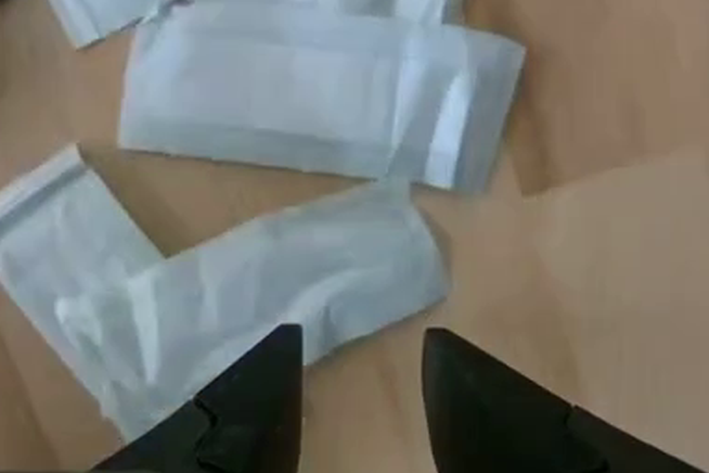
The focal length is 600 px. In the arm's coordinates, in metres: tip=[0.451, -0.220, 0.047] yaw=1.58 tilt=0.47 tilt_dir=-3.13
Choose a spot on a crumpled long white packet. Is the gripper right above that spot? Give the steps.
Crumpled long white packet: at (279, 282)
Going straight down, the gripper lands at: (363, 357)
Offset right in the image ≈ -0.019 m
Offset up in the image ≈ 0.016 m
Image right, in the arm's axes = (cos(yaw), sin(yaw)) = (cos(1.58), sin(1.58)) = (-0.009, 1.000)
Image up, in the arm's axes = (-sin(yaw), cos(yaw)) = (-1.000, -0.009)
Move = offset right * image right + offset up * image up = -0.019 * (-0.009, 1.000) + 0.016 * (-1.000, -0.009) = (-0.016, -0.019) m
Target = tip + move = (0.451, -0.220) + (-0.016, -0.019) = (0.435, -0.239) m
Distance to move = sqrt((-0.016)^2 + (-0.019)^2) = 0.025 m
Lined up (within 0.02 m)? 0.025 >= 0.02, so no
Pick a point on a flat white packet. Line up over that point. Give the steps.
Flat white packet: at (314, 76)
Going straight down, the gripper lands at: (363, 357)
Offset right in the image ≈ -0.011 m
Offset up in the image ≈ 0.062 m
Image right, in the arm's axes = (cos(yaw), sin(yaw)) = (cos(1.58), sin(1.58)) = (-0.009, 1.000)
Image up, in the arm's axes = (-sin(yaw), cos(yaw)) = (-1.000, -0.009)
Move = offset right * image right + offset up * image up = -0.011 * (-0.009, 1.000) + 0.062 * (-1.000, -0.009) = (-0.062, -0.012) m
Target = tip + move = (0.451, -0.220) + (-0.062, -0.012) = (0.389, -0.232) m
Distance to move = sqrt((-0.062)^2 + (-0.012)^2) = 0.063 m
Already lined up (within 0.02 m)? 0.063 >= 0.02, so no
